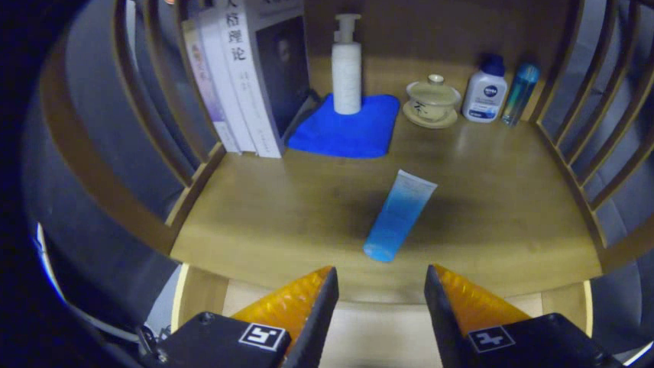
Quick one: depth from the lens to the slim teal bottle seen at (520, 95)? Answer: It's about 27.8 centimeters away.
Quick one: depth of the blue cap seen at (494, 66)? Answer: It's about 25.6 centimeters away.
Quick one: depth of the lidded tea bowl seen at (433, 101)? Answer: It's about 29.1 centimeters away.
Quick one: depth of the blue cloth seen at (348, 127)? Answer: It's about 33.1 centimeters away.
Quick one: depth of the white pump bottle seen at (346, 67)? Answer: It's about 30.5 centimeters away.
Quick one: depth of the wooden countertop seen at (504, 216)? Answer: It's about 21.7 centimeters away.
